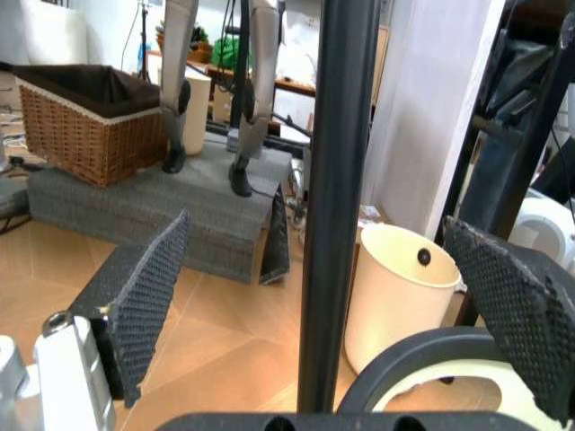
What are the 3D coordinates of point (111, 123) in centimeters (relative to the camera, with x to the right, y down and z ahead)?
(-54.7, -21.7, 90.5)

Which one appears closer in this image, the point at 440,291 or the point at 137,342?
the point at 137,342

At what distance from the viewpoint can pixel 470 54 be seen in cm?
65.3

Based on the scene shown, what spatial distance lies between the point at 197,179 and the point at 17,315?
2.106ft

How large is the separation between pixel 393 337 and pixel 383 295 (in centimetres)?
7.7

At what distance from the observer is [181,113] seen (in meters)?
1.014

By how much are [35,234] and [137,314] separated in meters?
1.098

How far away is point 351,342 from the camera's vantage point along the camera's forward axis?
69.9cm

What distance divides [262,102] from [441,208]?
0.567 meters

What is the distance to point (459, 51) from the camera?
0.691 meters

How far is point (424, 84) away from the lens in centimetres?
83.8

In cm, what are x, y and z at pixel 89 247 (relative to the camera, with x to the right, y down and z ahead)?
(-60.9, 7.4, 89.1)

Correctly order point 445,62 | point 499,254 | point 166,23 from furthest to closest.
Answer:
point 166,23 → point 445,62 → point 499,254

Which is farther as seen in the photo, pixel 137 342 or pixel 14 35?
pixel 14 35

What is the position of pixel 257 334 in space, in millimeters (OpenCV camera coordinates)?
(-73, 231, 750)

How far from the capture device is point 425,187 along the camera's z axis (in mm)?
777

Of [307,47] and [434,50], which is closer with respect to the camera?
[434,50]

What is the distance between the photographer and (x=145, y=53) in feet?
7.164

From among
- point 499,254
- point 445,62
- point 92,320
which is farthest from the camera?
point 445,62

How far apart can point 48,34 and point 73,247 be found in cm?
198.3

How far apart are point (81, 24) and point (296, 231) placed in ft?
7.483

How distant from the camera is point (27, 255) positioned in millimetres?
813

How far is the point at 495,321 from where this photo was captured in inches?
3.76
